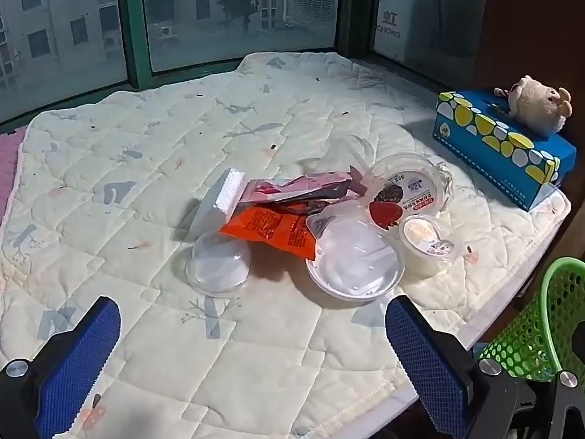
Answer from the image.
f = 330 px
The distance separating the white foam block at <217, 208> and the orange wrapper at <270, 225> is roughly 5.3 cm.
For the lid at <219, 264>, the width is 5.6 cm.
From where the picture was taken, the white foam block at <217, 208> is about 30.1 cm away.
